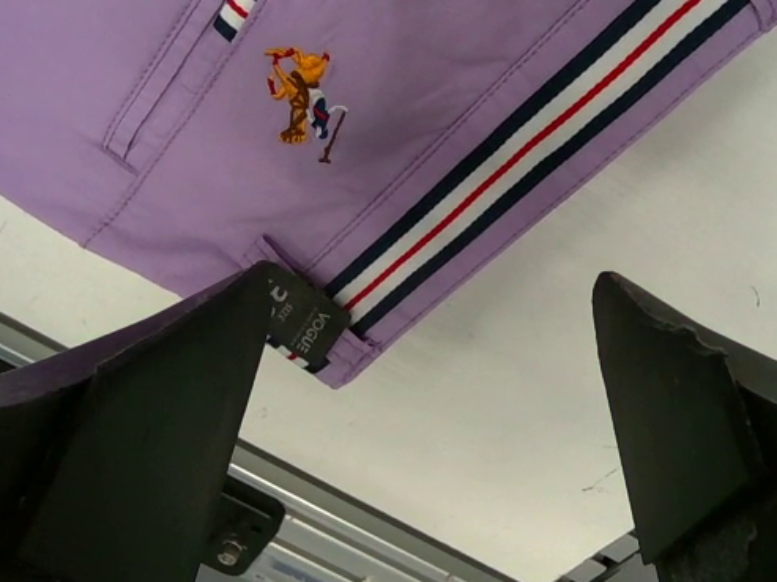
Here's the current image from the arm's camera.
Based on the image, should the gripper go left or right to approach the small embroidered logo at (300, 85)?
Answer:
Left.
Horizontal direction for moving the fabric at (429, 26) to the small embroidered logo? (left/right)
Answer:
Left.
